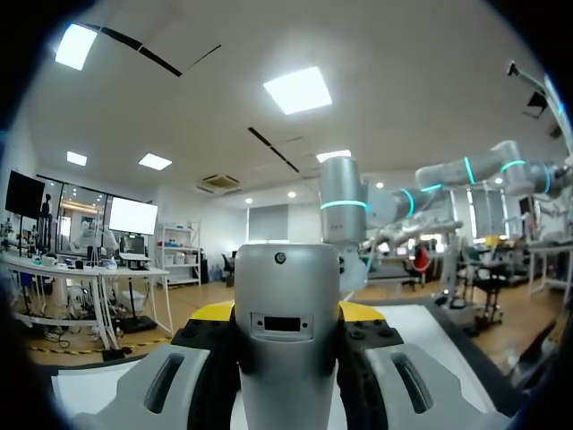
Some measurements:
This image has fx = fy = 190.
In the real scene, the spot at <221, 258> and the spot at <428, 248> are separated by 5.90 metres, point to point.
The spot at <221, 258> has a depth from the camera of 5.63 metres.
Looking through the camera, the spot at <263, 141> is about 2.74 metres away.
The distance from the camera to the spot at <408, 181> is 3.99 metres.
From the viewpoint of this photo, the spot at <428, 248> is 3.76 metres away.
